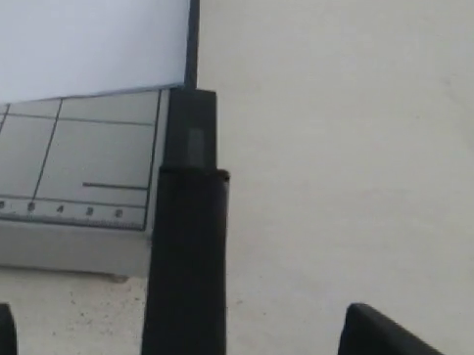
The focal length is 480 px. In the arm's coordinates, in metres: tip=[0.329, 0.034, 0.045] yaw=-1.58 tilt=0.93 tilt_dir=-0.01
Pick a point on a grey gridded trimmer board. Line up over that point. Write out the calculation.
Grey gridded trimmer board: at (37, 184)
Going straight down, the gripper lands at: (180, 337)
Gap right in the image ~ -0.052 m
Gap up in the image ~ 0.063 m
Image right, in the arm's axes = (cos(yaw), sin(yaw)) = (cos(-1.58), sin(-1.58)) = (-0.009, -1.000)
Image up, in the arm's axes = (-sin(yaw), cos(yaw)) = (1.000, -0.009)
Move = gap right * image right + gap up * image up = -0.052 * (-0.009, -1.000) + 0.063 * (1.000, -0.009) = (0.063, 0.051) m
Goal = tip + move = (0.329, 0.034) + (0.063, 0.051) = (0.392, 0.085) m
Length of the move = sqrt(0.063**2 + 0.051**2) = 0.081 m
Lined up already (within 0.02 m)? 0.081 >= 0.02, so no
